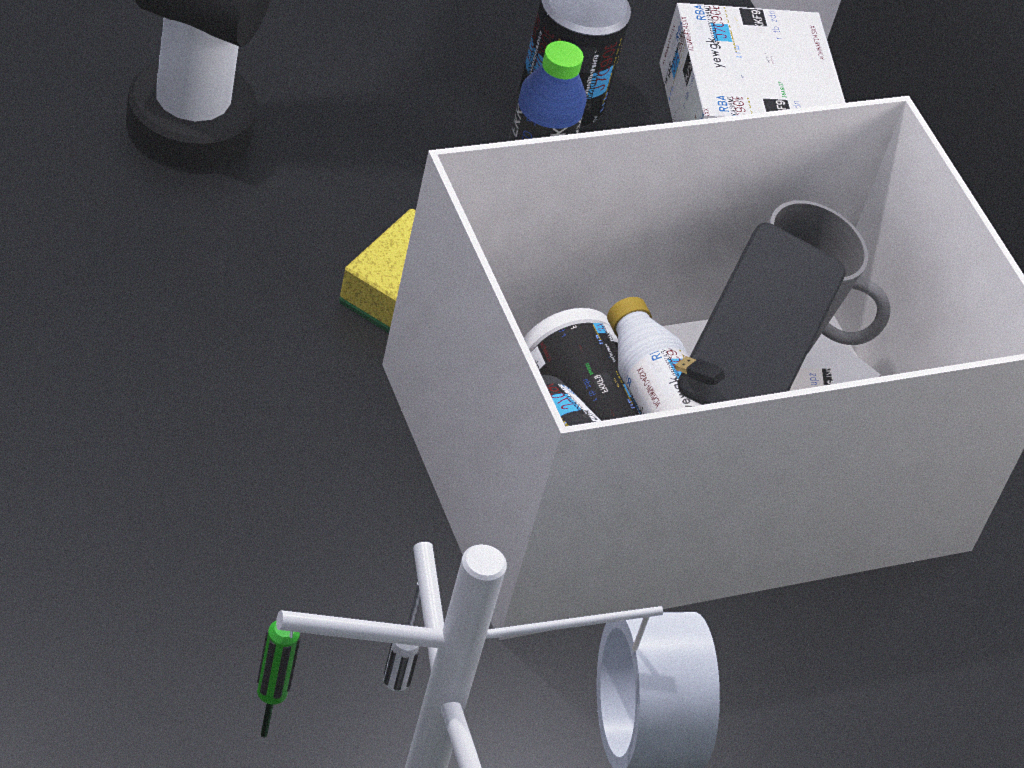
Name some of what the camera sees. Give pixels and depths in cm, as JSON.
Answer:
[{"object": "screwdriver", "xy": [276, 669], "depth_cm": 142.8}, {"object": "USB stick", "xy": [700, 370], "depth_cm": 175.0}]

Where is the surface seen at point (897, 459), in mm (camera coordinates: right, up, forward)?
(266, -52, 1767)

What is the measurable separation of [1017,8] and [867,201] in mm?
552

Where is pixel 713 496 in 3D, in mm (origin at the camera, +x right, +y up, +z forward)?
(136, -76, 1721)

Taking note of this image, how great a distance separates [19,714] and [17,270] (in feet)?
1.31

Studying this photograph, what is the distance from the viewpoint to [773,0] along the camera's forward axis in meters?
3.81

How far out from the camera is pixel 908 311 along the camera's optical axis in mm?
1928

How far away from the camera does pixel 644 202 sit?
6.143 feet

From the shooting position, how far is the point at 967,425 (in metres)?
1.76

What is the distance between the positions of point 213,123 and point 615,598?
522 mm

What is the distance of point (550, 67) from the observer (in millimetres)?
1982

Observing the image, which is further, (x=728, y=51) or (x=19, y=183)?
(x=728, y=51)

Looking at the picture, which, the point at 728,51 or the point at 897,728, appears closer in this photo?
the point at 897,728

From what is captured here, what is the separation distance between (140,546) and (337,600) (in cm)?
14.1

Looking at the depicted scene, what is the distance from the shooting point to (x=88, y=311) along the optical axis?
1.90m

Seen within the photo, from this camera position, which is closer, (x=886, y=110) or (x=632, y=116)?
(x=886, y=110)

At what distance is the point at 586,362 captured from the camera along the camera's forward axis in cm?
184.0

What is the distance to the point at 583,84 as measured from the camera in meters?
2.09
